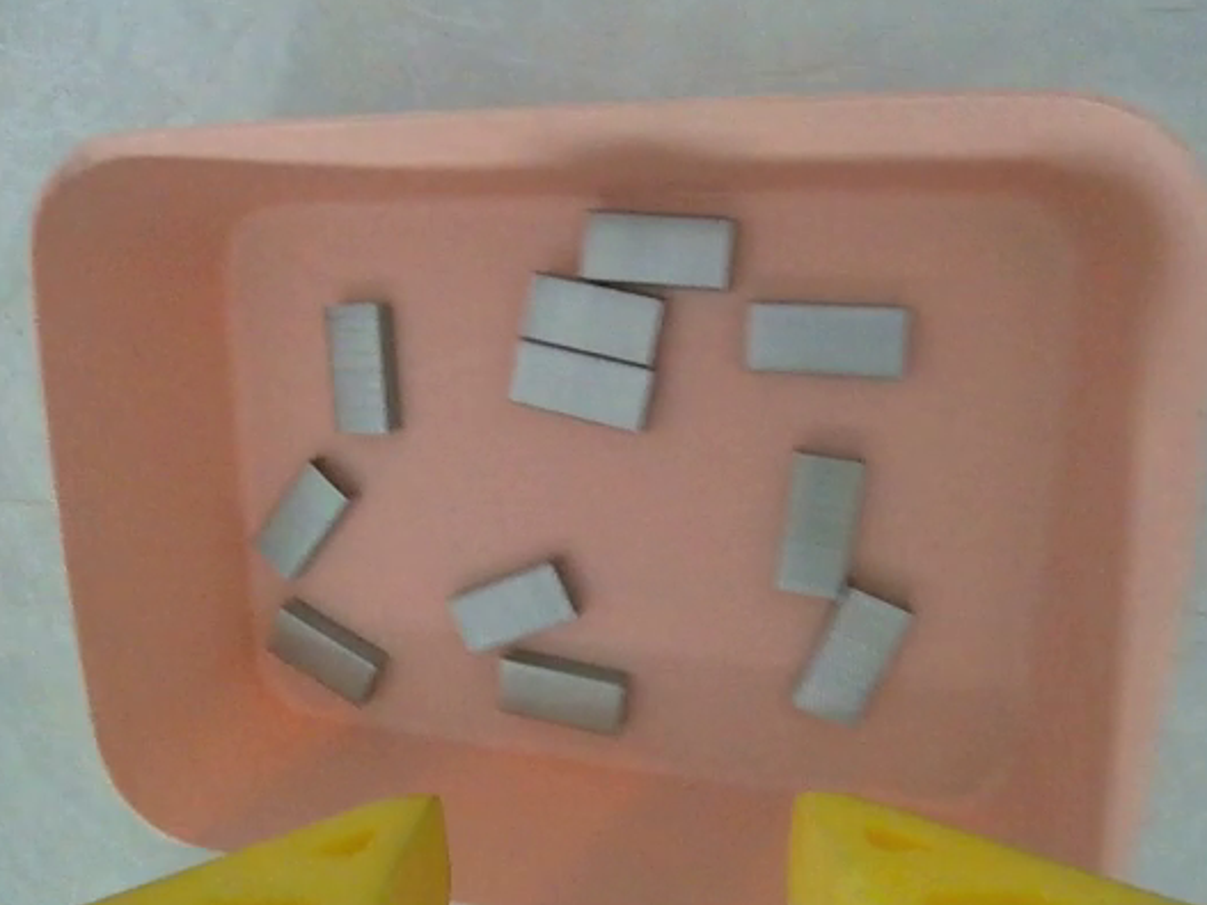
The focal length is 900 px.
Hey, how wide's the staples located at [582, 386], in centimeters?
Probably around 1.2 centimeters.
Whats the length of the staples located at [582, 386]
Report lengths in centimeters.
2.6 centimeters, roughly.
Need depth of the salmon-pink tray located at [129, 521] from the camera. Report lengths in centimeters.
17.3 centimeters.
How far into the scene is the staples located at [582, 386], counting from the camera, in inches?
Around 6.6 inches.
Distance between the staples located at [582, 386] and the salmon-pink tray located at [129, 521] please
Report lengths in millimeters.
Looks like 92 millimeters.
